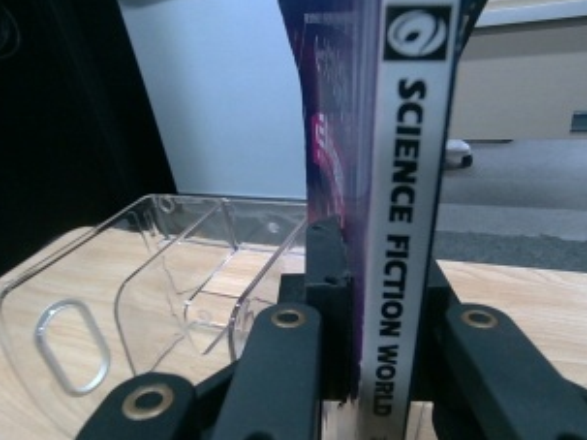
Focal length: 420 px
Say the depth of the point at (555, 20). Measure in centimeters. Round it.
109
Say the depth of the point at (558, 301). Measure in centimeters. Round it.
36
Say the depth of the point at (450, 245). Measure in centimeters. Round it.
142
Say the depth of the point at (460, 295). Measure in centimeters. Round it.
38
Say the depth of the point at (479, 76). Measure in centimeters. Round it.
124
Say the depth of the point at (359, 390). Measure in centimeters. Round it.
7
